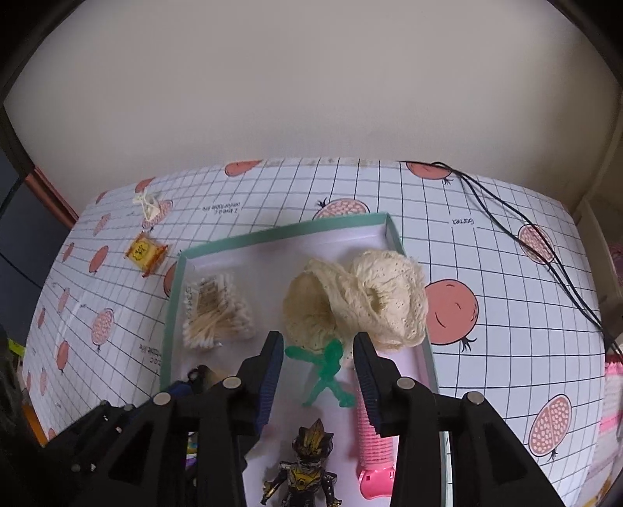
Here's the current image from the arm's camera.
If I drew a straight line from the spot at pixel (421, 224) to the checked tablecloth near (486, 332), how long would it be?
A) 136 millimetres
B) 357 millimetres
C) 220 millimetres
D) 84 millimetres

A

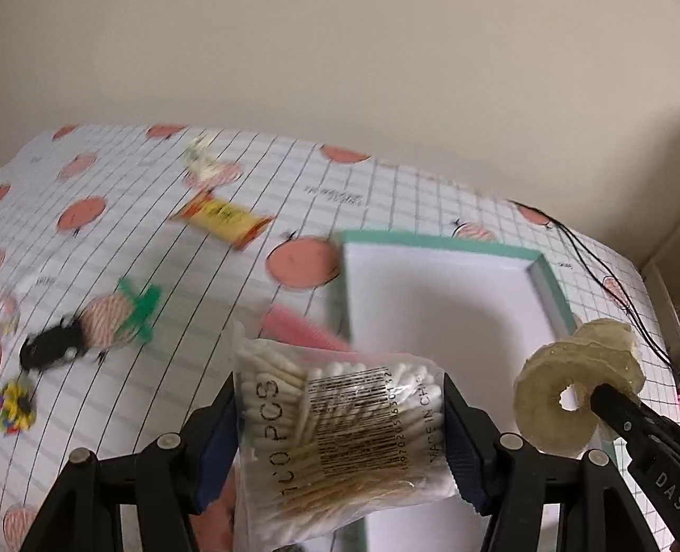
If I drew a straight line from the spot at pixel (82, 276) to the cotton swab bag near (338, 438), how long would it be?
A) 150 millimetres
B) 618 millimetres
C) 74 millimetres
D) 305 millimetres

D

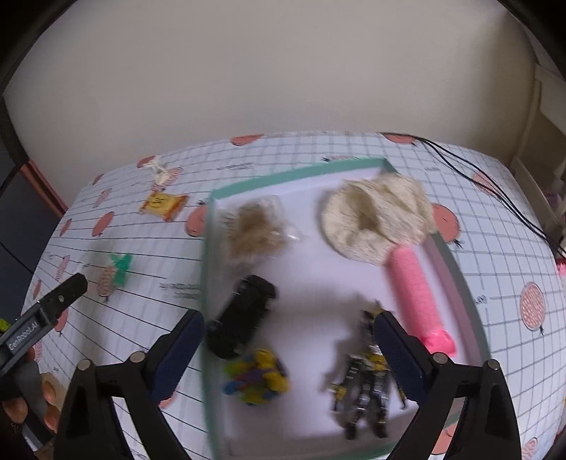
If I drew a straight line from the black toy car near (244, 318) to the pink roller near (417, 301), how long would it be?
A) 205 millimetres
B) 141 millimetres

B

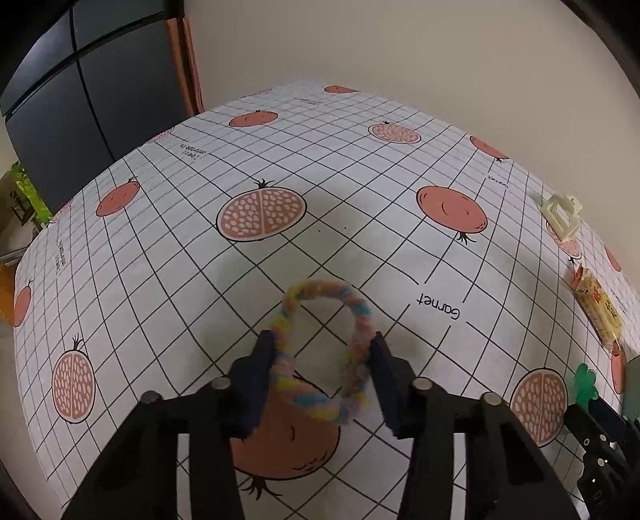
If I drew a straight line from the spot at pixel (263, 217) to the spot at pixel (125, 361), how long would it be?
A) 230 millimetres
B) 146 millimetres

B

